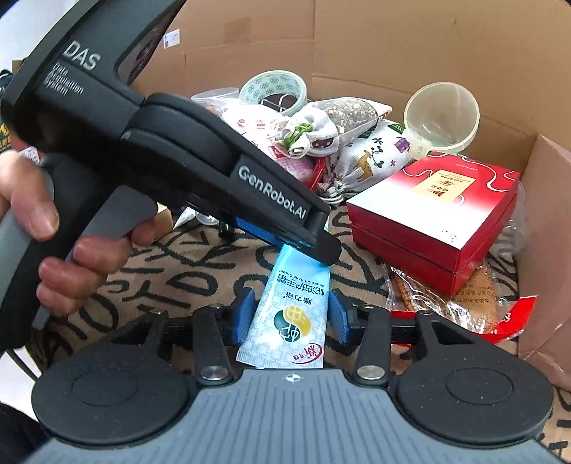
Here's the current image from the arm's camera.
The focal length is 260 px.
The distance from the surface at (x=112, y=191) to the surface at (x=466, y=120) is 317 mm.
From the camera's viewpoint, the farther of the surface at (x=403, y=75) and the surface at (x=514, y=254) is the surface at (x=403, y=75).
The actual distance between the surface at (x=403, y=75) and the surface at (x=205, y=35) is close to 422 mm.
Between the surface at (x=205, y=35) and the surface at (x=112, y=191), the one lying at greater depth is the surface at (x=205, y=35).
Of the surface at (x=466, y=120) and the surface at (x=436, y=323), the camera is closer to the surface at (x=436, y=323).
